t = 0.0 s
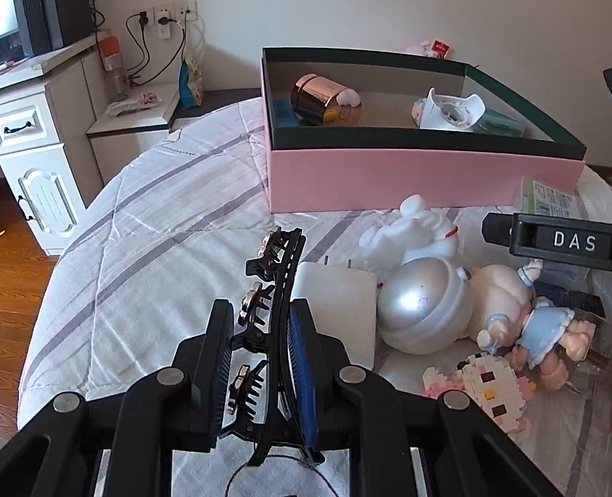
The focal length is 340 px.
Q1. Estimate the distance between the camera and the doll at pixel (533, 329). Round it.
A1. 0.13 m

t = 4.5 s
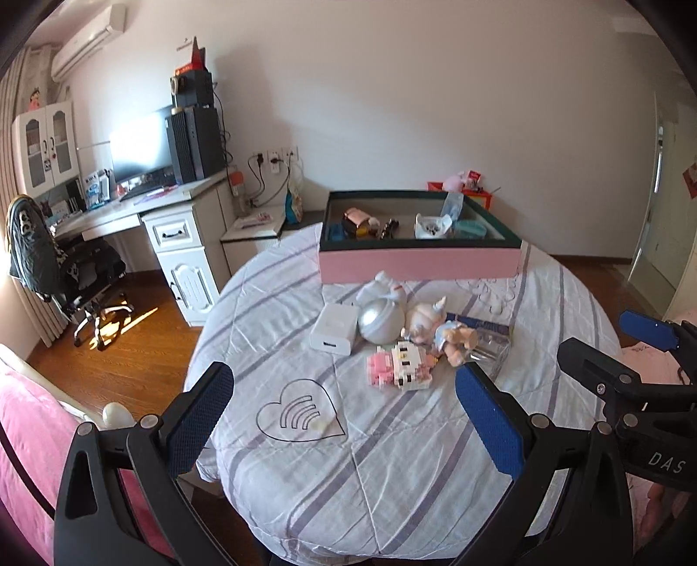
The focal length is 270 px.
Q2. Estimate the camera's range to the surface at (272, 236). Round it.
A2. 1.19 m

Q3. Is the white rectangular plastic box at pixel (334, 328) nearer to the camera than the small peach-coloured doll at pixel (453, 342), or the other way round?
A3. the small peach-coloured doll

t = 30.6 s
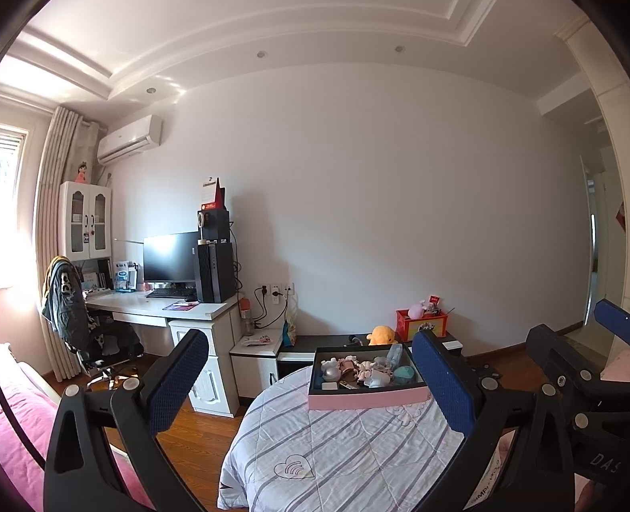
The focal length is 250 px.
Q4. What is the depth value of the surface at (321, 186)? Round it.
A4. 1.68 m

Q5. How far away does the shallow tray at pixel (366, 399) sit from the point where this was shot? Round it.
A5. 0.47 m

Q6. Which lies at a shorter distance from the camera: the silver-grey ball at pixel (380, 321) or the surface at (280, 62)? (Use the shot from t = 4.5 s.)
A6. the silver-grey ball at pixel (380, 321)

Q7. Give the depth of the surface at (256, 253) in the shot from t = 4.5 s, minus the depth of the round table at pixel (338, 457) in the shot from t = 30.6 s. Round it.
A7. 0.91 m

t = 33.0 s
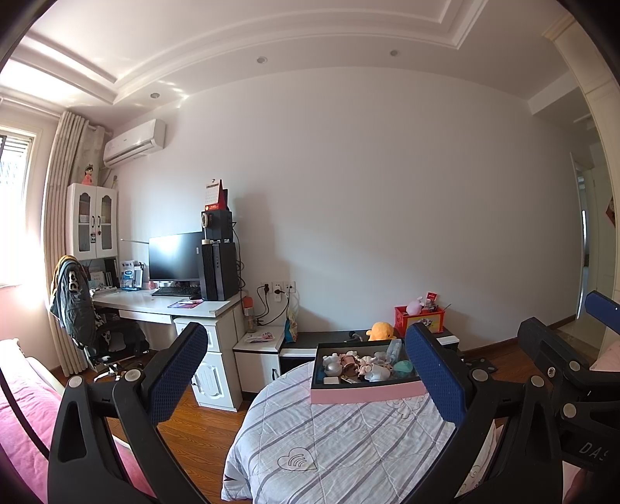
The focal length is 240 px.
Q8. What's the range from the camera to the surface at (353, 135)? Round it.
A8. 1.63 m

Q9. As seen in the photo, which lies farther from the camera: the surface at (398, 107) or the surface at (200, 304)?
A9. the surface at (398, 107)

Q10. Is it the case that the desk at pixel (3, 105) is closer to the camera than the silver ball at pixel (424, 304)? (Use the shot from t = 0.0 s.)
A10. nope

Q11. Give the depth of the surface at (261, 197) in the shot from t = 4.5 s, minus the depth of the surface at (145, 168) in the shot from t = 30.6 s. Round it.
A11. -0.32 m

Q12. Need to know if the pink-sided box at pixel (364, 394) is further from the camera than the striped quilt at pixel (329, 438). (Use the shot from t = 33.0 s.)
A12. yep

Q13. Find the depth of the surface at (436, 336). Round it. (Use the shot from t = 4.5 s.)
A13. 0.22 m

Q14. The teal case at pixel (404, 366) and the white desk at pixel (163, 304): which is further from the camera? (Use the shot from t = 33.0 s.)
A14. the white desk

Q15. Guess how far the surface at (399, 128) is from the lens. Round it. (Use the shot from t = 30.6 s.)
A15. 1.63 m

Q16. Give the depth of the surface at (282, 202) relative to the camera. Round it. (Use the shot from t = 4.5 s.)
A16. 1.46 m

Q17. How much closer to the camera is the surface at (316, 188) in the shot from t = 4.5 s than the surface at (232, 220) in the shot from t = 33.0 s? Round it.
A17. 0.30 m

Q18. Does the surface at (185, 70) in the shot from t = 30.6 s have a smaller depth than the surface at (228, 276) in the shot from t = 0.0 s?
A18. nope

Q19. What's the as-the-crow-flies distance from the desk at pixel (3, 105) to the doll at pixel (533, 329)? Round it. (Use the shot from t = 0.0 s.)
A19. 1.17 m

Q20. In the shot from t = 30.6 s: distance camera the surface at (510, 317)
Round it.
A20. 1.63 m

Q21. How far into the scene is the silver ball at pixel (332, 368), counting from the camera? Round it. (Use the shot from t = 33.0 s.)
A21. 0.59 m

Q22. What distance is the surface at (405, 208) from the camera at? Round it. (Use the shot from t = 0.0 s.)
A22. 0.16 m

